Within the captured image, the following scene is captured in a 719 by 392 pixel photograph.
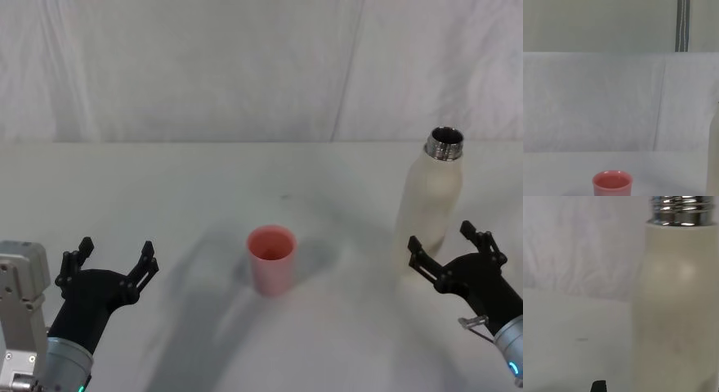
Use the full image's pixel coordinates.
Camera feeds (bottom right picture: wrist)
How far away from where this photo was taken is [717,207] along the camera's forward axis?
1.658ft

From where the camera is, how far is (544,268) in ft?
2.377

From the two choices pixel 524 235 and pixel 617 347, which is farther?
pixel 524 235

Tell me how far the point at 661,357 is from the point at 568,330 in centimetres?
33.9

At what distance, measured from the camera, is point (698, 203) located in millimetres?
152

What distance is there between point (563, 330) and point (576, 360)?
4.07 inches

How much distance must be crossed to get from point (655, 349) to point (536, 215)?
0.594 metres

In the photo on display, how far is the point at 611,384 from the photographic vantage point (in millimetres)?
347

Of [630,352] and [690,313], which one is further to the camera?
[630,352]

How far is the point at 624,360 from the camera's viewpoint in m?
0.398

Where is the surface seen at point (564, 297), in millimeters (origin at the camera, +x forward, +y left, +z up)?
(648, 125, -9)

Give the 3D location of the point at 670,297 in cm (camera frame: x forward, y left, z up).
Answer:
(16.1, -2.8, -0.2)

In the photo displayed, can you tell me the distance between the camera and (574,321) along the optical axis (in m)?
0.527

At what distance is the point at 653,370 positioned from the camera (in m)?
0.180

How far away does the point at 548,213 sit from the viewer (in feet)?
2.190

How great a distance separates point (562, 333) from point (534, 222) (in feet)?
1.081

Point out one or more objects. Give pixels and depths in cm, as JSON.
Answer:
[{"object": "thermos", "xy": [679, 328], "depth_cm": 16.5}]

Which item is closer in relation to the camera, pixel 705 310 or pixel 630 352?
pixel 705 310
